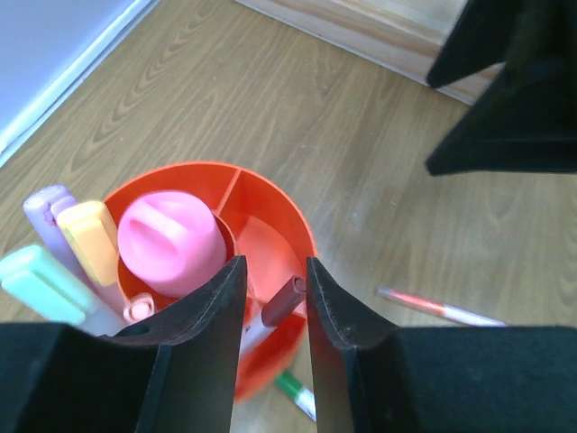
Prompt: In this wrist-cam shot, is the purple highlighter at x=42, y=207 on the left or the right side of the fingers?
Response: The answer is left.

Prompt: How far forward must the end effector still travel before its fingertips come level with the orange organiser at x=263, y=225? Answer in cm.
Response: Looks like 9.9cm.

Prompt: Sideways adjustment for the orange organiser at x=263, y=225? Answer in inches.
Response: Approximately 0.6in left.

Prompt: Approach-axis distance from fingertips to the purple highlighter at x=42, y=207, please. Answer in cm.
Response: Roughly 3.7cm.

